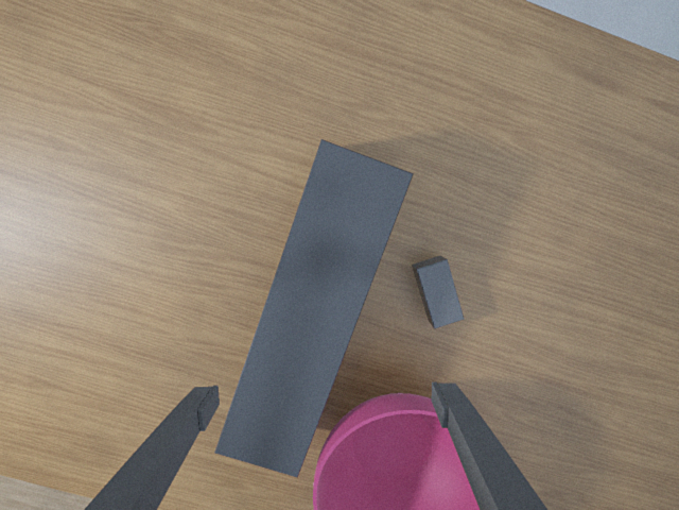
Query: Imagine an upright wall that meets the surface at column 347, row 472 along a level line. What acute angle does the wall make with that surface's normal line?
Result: 43 degrees
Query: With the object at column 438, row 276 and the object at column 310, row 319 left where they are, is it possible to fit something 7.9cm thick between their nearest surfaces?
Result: No
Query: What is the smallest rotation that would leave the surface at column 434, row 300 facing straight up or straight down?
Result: 0 degrees
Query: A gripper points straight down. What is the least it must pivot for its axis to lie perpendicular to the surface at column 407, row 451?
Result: 0 degrees
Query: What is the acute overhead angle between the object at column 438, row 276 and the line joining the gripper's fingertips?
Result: 73 degrees
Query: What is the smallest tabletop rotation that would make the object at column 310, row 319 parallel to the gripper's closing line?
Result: 69 degrees
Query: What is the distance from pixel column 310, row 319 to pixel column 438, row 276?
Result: 11.5cm
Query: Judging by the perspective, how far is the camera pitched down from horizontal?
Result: 80 degrees
